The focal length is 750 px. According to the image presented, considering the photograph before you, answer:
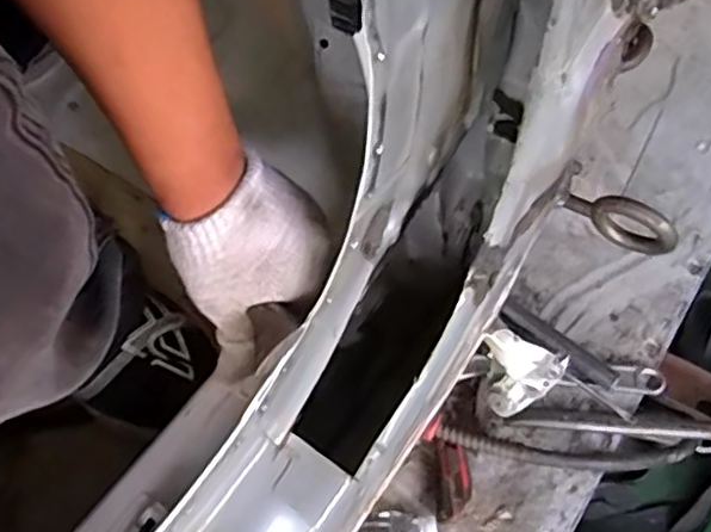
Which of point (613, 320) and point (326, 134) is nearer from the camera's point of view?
point (326, 134)

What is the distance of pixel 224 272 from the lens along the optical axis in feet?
1.466

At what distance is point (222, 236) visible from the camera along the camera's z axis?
17.30 inches

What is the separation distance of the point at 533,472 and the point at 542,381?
27.0cm

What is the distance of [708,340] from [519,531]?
0.818m

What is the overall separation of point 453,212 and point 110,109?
346 millimetres

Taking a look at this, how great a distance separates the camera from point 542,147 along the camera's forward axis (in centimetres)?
40.2

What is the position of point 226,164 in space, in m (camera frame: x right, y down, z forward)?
(-0.074, -0.059, 0.433)

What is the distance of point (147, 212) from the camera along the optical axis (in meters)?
0.686

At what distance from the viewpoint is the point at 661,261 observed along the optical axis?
1018 mm

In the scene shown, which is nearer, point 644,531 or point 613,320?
point 613,320

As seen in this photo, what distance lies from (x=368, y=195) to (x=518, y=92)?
186 mm

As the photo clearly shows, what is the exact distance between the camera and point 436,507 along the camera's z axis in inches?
35.09

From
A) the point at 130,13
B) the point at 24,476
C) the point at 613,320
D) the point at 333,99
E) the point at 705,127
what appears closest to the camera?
the point at 130,13

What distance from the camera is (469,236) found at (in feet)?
2.175

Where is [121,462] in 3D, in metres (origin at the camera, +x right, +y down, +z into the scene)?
(-0.173, 0.145, 0.571)

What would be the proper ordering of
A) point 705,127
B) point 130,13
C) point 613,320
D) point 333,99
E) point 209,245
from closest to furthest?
point 130,13, point 209,245, point 333,99, point 613,320, point 705,127

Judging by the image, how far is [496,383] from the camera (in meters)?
0.699

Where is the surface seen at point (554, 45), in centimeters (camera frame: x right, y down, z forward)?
(9.4, -10.4, 35.1)

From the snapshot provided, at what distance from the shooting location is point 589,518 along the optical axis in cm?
135.9

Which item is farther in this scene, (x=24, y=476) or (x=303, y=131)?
(x=303, y=131)

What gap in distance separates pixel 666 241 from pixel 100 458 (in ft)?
1.508

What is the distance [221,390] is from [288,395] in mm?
49
